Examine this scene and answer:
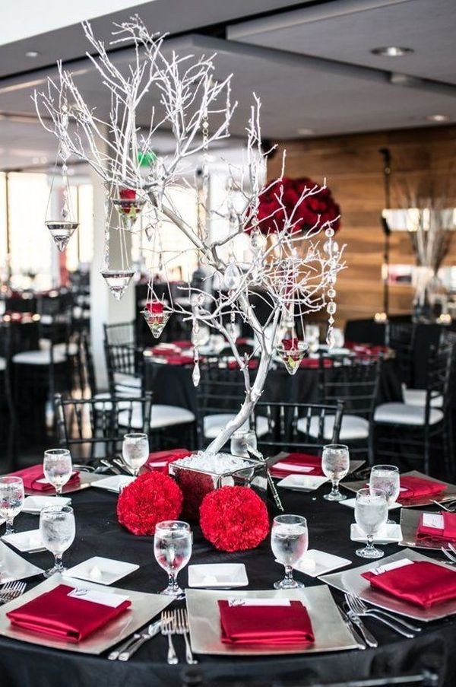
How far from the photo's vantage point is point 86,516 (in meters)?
2.70

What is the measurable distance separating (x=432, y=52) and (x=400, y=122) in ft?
11.6

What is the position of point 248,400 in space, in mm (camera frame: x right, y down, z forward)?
(60, 163, 2518)

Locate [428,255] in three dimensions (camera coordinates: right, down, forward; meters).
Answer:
(2.15, -0.95, 9.45)

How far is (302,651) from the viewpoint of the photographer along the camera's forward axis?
5.99 feet

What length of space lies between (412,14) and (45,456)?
324 centimetres

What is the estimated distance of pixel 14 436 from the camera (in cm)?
700

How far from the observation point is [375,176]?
10.2 meters

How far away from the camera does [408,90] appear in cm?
698

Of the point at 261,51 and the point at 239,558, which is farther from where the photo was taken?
the point at 261,51

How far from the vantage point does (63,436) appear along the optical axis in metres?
3.63

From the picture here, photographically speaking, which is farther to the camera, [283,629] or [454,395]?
[454,395]

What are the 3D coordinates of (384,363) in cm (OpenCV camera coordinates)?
(110, 14, 620)

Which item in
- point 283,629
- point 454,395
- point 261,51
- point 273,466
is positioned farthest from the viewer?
point 454,395

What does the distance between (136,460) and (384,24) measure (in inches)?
125

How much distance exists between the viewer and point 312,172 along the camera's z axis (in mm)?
10953

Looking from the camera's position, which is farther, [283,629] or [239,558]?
[239,558]

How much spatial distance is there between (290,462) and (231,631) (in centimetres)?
143

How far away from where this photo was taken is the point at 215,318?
2330 mm

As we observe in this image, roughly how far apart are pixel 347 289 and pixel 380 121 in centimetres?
231

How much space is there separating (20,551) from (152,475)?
41cm

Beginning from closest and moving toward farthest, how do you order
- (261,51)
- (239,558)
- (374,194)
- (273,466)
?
(239,558) < (273,466) < (261,51) < (374,194)

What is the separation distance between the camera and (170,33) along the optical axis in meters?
5.48
